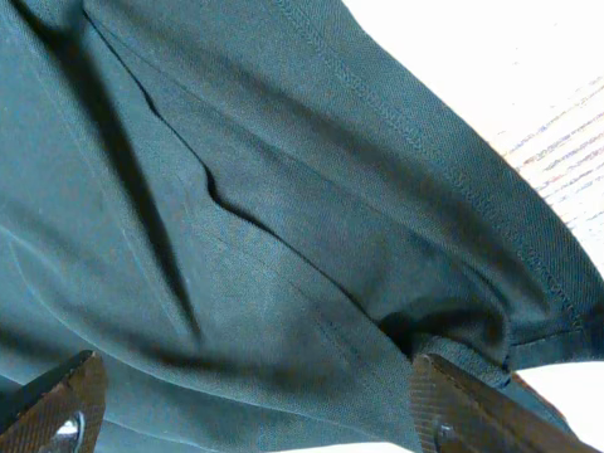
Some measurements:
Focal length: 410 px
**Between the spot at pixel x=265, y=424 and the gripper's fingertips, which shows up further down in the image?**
The spot at pixel x=265, y=424.

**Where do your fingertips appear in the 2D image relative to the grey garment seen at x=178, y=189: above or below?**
Below.

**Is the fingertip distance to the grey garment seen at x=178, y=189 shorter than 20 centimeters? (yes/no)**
Yes.

